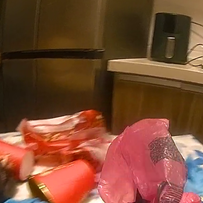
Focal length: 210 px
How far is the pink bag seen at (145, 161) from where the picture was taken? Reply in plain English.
From the viewpoint of this photo, the pink bag seen at (145, 161) is 9.9 cm away.
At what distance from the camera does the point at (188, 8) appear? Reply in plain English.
From where the picture was taken, the point at (188, 8) is about 124.3 cm away.
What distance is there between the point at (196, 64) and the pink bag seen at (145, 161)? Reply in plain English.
The point at (196, 64) and the pink bag seen at (145, 161) sit about 124.8 cm from each other.
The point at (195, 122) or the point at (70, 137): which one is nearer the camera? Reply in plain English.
Of the point at (195, 122) and the point at (70, 137), the shallower in depth is the point at (70, 137).
